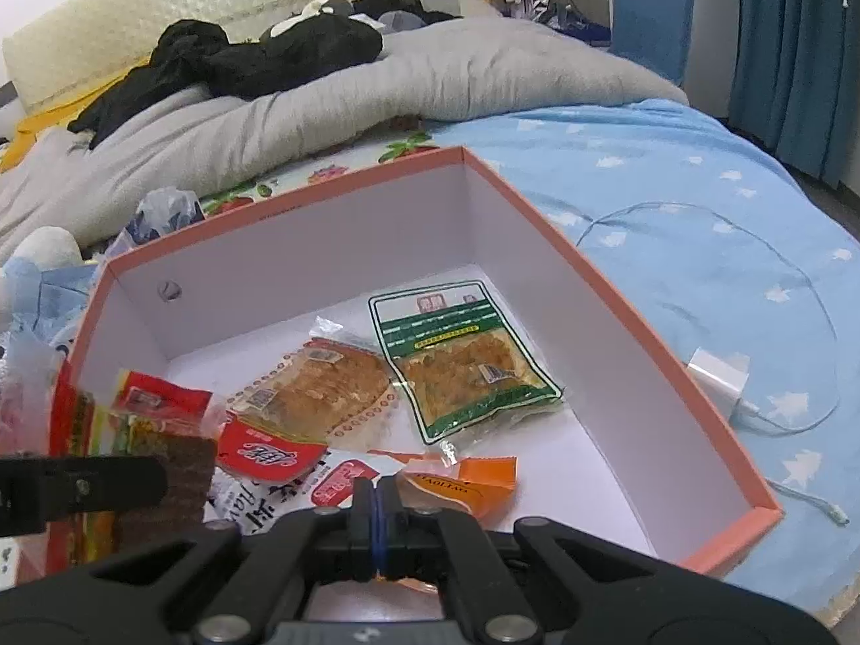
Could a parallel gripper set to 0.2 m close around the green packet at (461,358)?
Yes.

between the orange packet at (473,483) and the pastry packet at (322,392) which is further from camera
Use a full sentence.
Between the orange packet at (473,483) and the pastry packet at (322,392), the one lying at greater depth is the pastry packet.

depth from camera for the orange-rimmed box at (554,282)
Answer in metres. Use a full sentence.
From where the picture was taken, the orange-rimmed box at (554,282) is about 0.275 m away.

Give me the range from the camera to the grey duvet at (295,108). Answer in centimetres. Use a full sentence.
The range from the camera to the grey duvet at (295,108) is 63.4 cm.

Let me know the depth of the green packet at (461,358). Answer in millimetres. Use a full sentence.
Along the camera's viewing axis, the green packet at (461,358) is 347 mm out.

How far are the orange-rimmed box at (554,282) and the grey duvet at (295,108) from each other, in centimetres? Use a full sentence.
The actual distance between the orange-rimmed box at (554,282) and the grey duvet at (295,108) is close to 53.2 cm.

